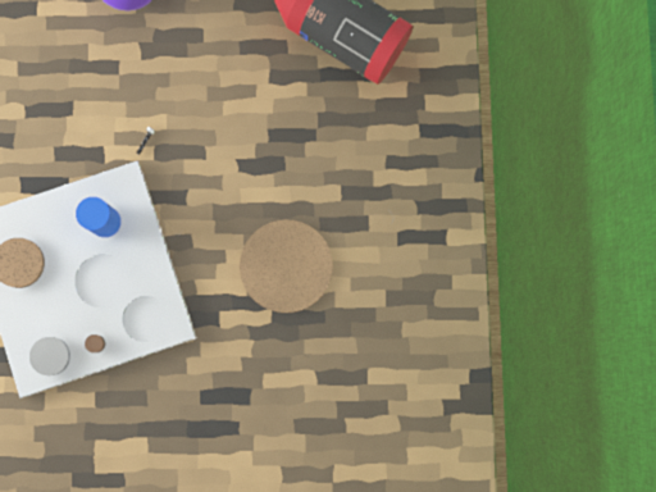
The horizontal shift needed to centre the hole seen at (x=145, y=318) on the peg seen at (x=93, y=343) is 5cm.
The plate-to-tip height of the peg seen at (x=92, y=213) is 5cm.
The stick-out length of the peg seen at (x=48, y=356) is 1cm.
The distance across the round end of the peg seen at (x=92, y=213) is 3cm.
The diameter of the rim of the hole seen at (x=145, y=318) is 4cm.
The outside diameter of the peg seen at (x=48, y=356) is 4cm.
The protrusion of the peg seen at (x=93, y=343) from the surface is 1cm.
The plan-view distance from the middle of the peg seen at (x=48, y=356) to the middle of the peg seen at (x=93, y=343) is 4cm.
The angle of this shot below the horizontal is 83 degrees.
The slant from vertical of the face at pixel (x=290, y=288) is 90 degrees.
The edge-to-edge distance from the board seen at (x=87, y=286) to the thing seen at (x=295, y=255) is 6cm.
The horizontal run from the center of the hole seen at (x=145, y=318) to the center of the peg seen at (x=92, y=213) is 10cm.
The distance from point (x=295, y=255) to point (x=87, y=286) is 20cm.
